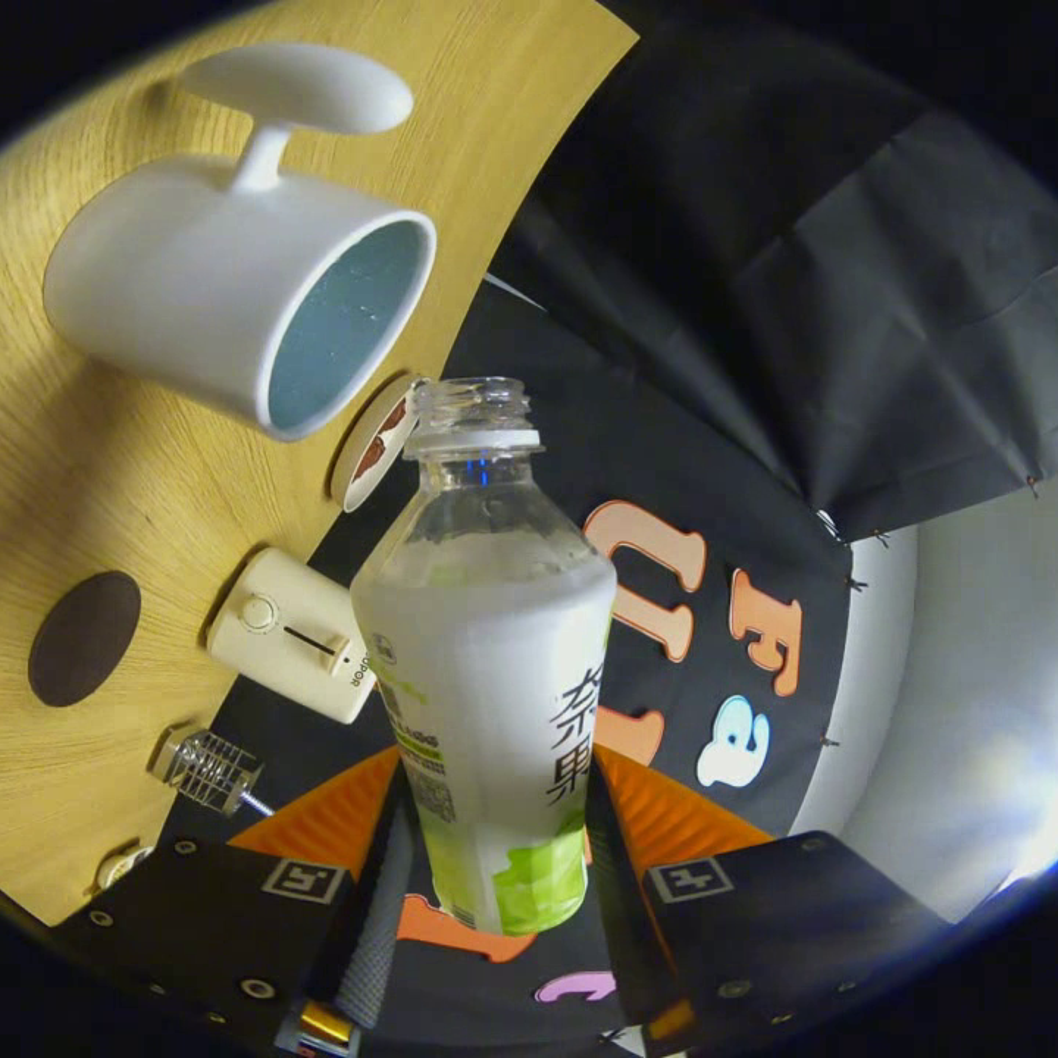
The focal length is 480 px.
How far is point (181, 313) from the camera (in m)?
0.08
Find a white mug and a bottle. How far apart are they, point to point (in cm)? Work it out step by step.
White mug: at (238, 274), depth ≈ 7.2 cm
Bottle: at (487, 578), depth ≈ 8.6 cm
Offset across the image ≈ 8.7 cm
Depth offset = 8.6 − 7.2 = 1.4 cm
Straight-line distance = √(offset across the image² + depth offset²) = √(8.7² + 1.4²) = 8.8 cm
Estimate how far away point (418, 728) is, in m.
0.10
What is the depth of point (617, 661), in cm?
82.1
